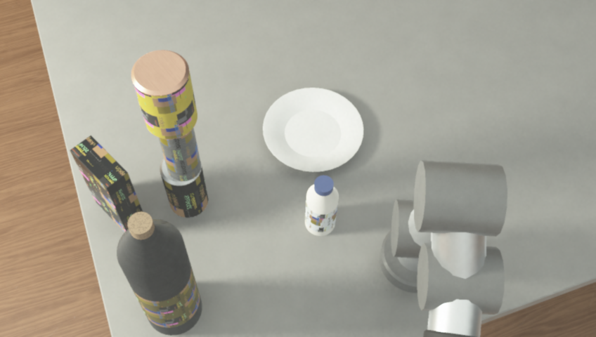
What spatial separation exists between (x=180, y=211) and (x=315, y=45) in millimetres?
447

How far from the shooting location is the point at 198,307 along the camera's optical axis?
1090 mm

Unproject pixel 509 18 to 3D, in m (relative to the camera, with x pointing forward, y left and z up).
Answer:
(1.446, -0.432, 0.307)

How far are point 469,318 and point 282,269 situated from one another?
0.373 m

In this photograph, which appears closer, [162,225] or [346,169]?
[162,225]

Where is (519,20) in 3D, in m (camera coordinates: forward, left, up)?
(1.443, -0.451, 0.302)

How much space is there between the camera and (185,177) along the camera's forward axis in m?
1.088

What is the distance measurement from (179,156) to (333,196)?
24.8 cm

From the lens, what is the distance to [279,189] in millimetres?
1236

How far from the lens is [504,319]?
6.252 feet

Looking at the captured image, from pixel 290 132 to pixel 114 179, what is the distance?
0.365 m

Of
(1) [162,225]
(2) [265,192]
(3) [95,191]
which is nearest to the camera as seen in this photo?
(1) [162,225]

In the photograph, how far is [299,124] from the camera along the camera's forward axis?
1.301 metres

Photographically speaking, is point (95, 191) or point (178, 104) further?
point (95, 191)

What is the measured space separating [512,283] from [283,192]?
0.411 m

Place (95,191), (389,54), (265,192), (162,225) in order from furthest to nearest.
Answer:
1. (389,54)
2. (265,192)
3. (95,191)
4. (162,225)

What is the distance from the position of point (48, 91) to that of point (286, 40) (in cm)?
115.6

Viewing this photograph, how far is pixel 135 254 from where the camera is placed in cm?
88.2

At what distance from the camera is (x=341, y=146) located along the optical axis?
4.181 ft

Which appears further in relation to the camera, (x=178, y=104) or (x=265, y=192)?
(x=265, y=192)

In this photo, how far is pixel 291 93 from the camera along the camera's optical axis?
1.318 m

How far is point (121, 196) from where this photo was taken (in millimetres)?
1085

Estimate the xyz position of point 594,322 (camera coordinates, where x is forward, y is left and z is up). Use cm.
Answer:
(190.6, -80.1, -41.6)
